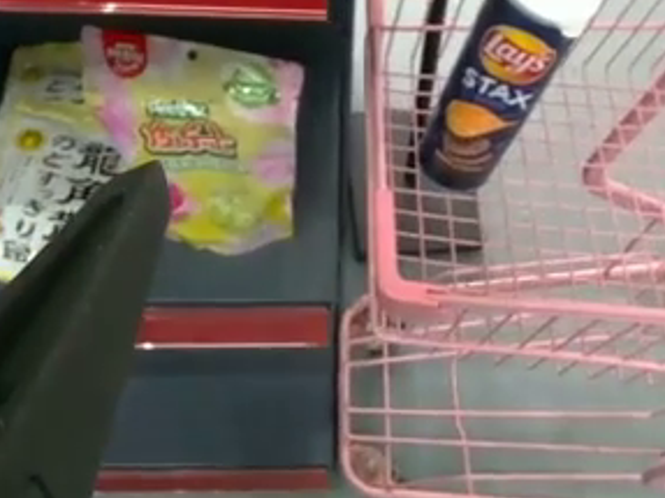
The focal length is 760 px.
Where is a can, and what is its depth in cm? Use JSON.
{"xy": [543, 3], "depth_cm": 47.5}
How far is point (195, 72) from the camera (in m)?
0.573
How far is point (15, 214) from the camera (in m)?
0.669
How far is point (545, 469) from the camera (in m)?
1.104
